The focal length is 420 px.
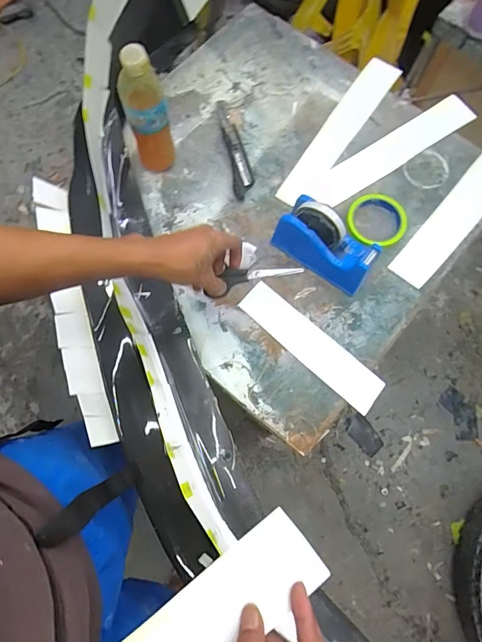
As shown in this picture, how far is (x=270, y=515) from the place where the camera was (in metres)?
0.358

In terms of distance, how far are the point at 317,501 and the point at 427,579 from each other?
374 mm

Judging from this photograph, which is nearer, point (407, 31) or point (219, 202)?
point (219, 202)

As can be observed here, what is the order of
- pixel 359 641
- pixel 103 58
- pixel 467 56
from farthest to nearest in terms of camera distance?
1. pixel 467 56
2. pixel 103 58
3. pixel 359 641

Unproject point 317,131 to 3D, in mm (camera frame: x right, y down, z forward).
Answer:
(139, -345, 759)

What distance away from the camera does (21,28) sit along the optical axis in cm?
182.5

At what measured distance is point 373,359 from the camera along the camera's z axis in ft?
2.082

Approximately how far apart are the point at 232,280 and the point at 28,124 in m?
1.559

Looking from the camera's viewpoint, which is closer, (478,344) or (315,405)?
(315,405)

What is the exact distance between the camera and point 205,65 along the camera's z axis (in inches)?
31.37

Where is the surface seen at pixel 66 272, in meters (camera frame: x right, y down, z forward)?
(-0.172, -0.048, 0.412)

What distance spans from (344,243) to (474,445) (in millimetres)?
1051

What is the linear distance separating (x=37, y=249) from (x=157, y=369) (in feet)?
0.786

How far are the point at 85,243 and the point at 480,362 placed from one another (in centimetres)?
138.5

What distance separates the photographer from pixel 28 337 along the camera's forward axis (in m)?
1.403

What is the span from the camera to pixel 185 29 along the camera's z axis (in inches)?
30.69

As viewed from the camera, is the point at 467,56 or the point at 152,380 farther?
the point at 467,56

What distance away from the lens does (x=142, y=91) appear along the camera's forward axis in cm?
57.0

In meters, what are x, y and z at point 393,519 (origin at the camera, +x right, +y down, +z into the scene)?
(0.462, 0.602, 1.262)

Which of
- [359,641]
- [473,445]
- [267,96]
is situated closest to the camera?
[359,641]

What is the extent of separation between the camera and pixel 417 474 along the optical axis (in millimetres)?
1299

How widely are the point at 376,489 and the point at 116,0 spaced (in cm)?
134.5

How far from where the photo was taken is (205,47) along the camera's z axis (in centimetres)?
81.5
